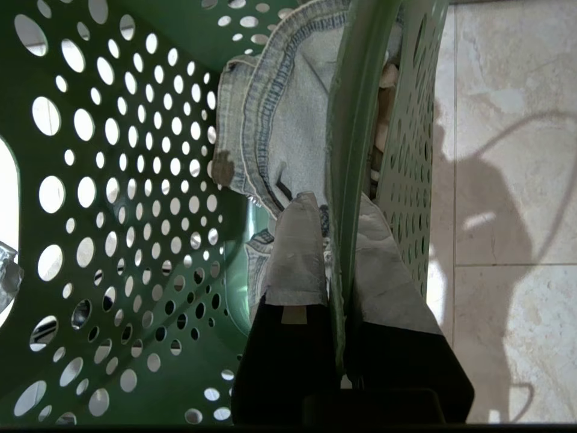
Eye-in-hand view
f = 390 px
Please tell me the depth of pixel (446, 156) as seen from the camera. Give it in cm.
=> 58.8cm
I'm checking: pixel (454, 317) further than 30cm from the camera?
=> yes
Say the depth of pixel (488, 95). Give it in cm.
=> 56.5cm
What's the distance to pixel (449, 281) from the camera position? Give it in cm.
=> 61.5cm
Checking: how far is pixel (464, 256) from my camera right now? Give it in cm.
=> 60.5cm
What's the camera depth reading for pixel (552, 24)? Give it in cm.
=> 53.6cm
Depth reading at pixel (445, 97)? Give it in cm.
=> 57.6cm
